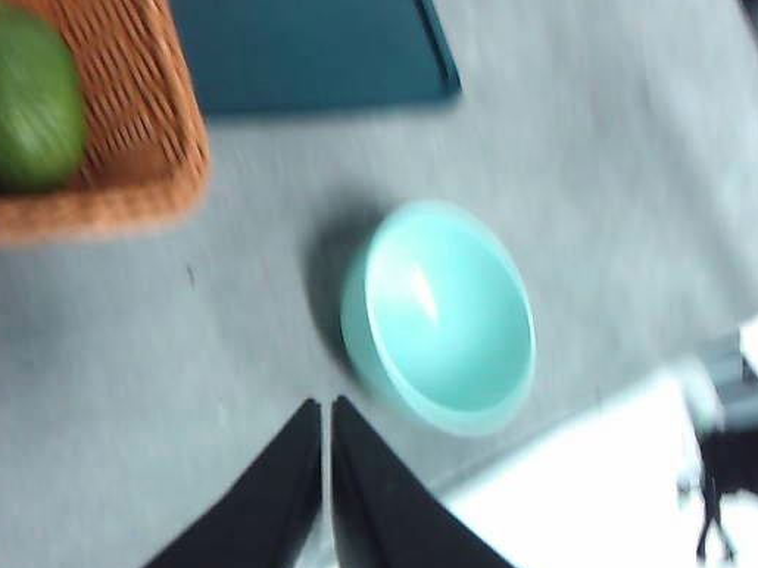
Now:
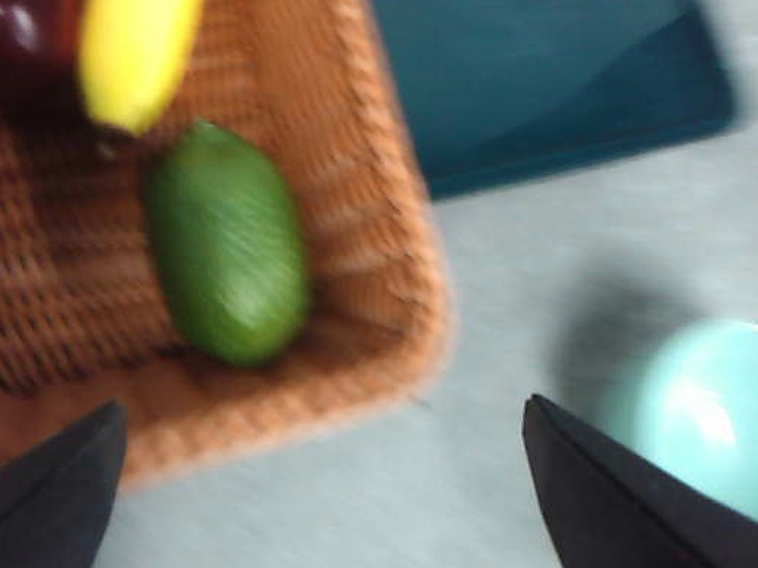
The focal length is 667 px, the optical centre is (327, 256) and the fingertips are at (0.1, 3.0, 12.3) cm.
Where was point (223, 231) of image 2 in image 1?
[11, 72]
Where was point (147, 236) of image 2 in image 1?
out of view
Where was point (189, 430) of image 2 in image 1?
out of view
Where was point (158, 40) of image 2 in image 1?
out of view
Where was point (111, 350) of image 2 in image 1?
out of view
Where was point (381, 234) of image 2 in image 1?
[157, 100]
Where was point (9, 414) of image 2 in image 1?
out of view
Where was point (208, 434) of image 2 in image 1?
out of view
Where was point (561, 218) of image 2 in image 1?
[317, 148]
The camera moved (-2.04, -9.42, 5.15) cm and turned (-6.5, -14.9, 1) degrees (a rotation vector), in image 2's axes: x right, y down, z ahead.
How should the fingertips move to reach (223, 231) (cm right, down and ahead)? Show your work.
Match in image 1: (11, 72)
Lens distortion: small
Corrected for the turn = (11, 72) rotated by (6.5, 14.9, -1) degrees = (193, 11)
Disparity in y = 11 - 231 = -220 px
Pixels from centre = 11 - 256 = -245 px
Depth = (focal length * move down - pixels from centre * move ahead) / disparity = (667 * (-9.42) - (-245) * 5.15) / (-220) = (-6283.14 - (-1261.75)) / (-220) = -5021.39 / (-220) = 22.8 cm
Right of the camera = (x - centre x) * depth / focal length = (223 - 327) * 22.8 / 667 = -3.6 cm
Down from the camera = (y - centre y) * depth / focal length = (231 - 256) * 22.8 / 667 = -0.9 cm
From the fingertips = (right, down, depth) - fingertips = (-3.6, -0.9, 22.8) - (0.1, 3.0, 12.3) = (-3.7, -3.9, 10.5) cm
Between the fingers? no
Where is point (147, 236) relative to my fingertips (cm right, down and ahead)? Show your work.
Match in image 1: out of view, so can't triangulate
Depth: about 24.4 cm
Right of the camera = (x - centre x) * depth / focal length = (147 - 327) * 24.4 / 667 = -6.6 cm
Down from the camera = (y - centre y) * depth / focal length = (236 - 256) * 24.4 / 667 = -0.7 cm
From the fingertips = (right, down, depth) - fingertips = (-6.6, -0.7, 24.4) - (0.1, 3.0, 12.3) = (-6.7, -3.7, 12.1) cm
Between the fingers? no
